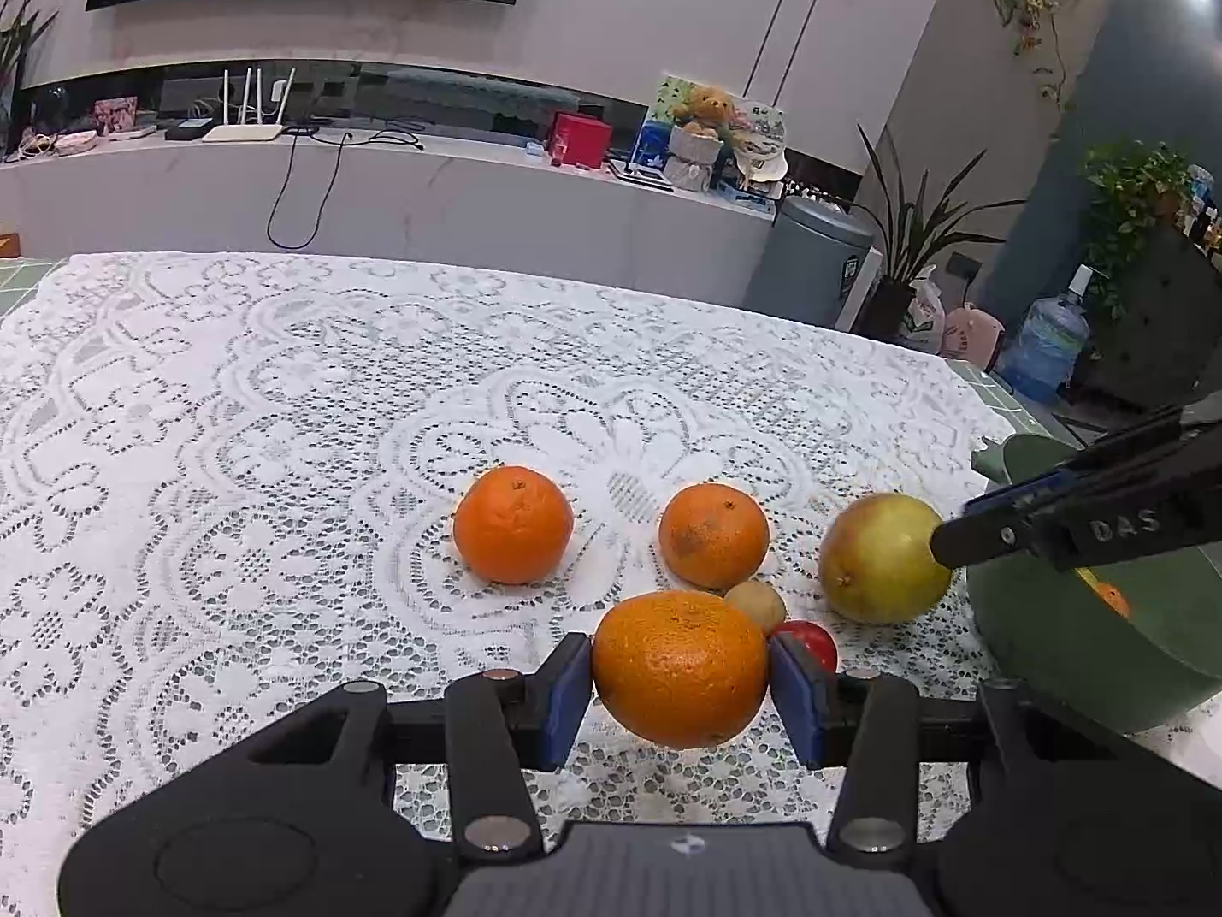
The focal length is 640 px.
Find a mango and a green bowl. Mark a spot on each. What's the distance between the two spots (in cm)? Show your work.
Mango: at (881, 558), depth: about 24.8 cm
Green bowl: at (1112, 660), depth: about 22.8 cm
Difference across the image: about 11.8 cm
Depth difference = 24.8 - 22.8 = 2.0 cm
Distance = sqrt(difference across the image^2 + depth difference^2) = sqrt(11.8^2 + 2.0^2) = 12.0 cm
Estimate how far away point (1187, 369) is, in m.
2.622
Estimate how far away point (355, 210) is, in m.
1.238
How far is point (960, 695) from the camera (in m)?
0.274
